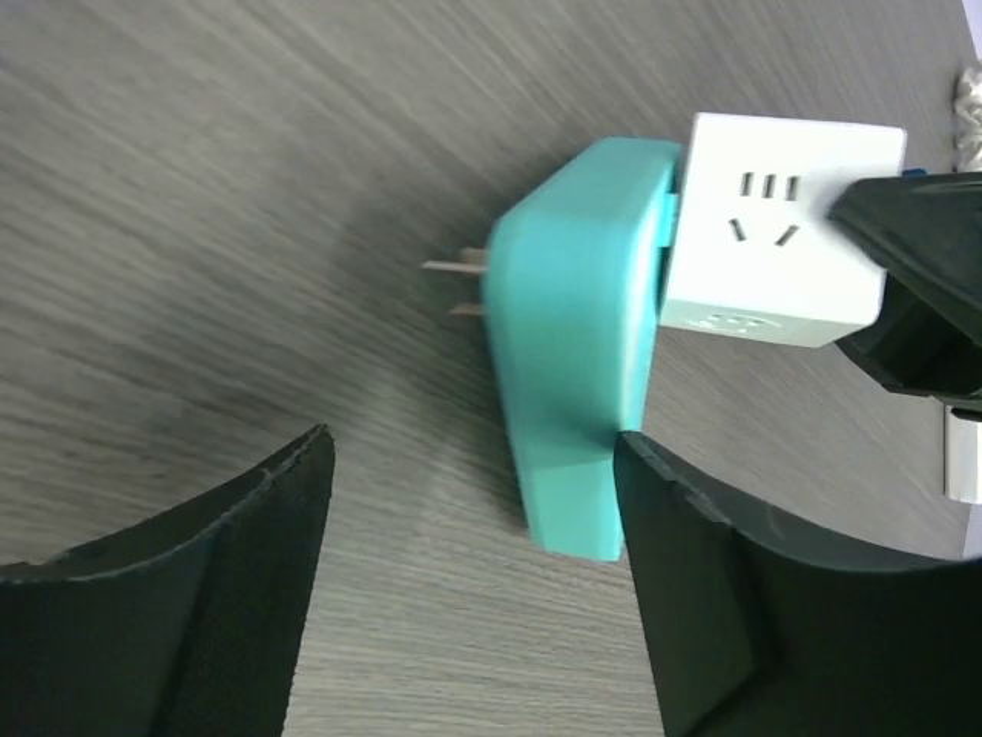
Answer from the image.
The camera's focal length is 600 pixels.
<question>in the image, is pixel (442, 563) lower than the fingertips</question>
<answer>yes</answer>
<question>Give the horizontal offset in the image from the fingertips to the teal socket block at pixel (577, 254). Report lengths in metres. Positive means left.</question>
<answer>-0.022</answer>
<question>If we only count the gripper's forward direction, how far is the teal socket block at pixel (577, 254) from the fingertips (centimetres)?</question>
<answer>2.1</answer>
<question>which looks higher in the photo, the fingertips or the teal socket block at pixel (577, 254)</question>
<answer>the teal socket block at pixel (577, 254)</answer>
